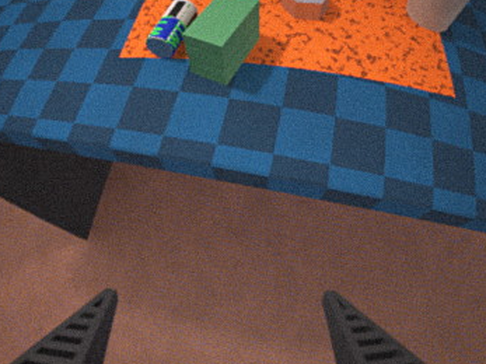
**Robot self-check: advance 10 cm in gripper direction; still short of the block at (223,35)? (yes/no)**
yes

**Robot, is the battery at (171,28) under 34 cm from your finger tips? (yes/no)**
yes

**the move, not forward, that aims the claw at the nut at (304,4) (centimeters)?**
7.1 cm right, 11.5 cm up

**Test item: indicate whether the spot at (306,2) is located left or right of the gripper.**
right

